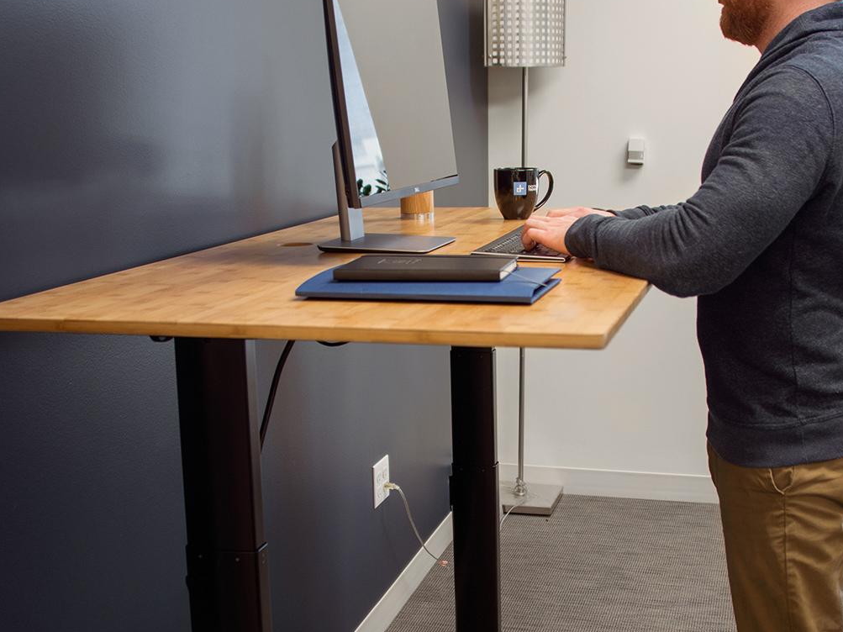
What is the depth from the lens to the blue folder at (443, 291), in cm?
110.5
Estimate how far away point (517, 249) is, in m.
1.47
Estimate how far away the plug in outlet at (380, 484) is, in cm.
252.3
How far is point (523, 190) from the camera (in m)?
2.01
